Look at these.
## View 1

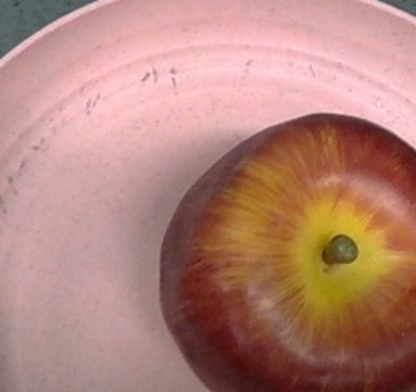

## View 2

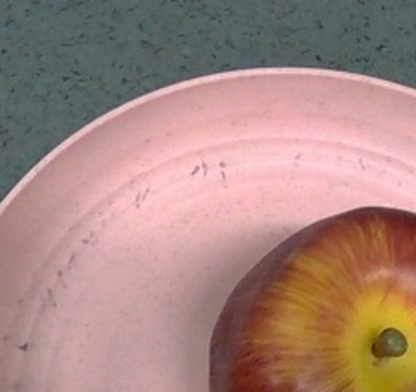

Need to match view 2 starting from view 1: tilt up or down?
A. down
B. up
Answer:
B
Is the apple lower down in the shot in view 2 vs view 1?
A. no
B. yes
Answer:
B
